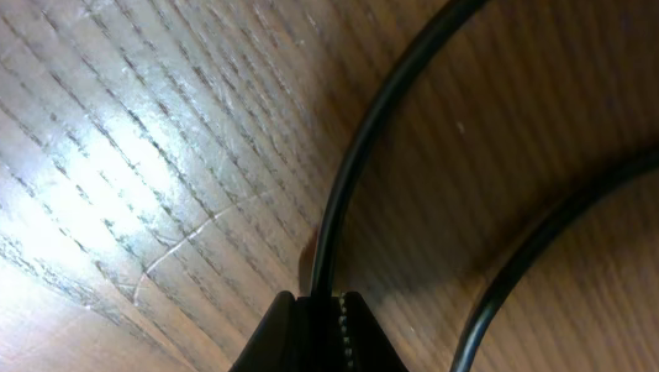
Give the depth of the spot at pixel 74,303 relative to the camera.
4.1 in
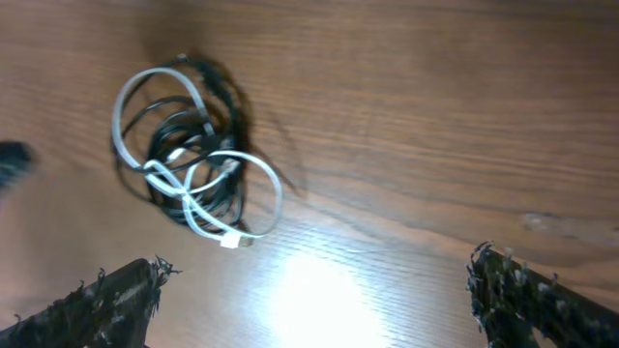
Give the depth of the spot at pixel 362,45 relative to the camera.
10.4 in
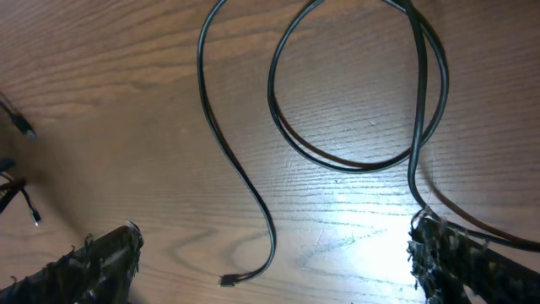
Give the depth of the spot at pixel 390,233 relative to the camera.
9.7 in
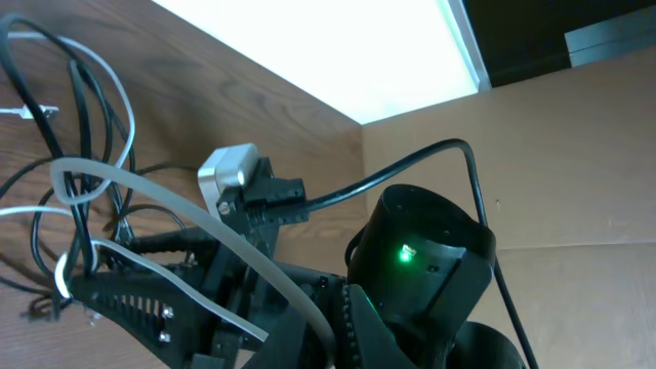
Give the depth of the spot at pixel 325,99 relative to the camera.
34.5 in
